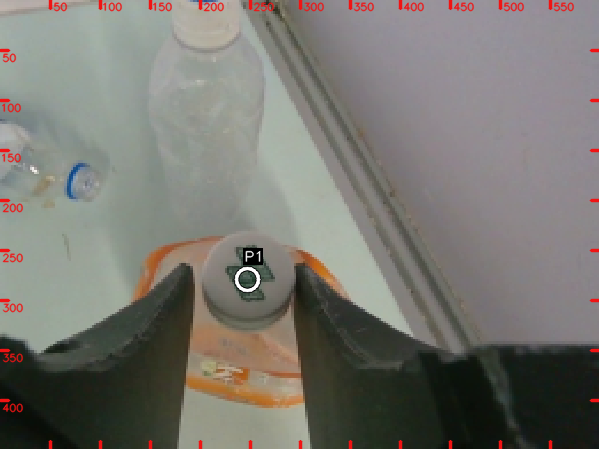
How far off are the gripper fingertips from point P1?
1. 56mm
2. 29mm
2
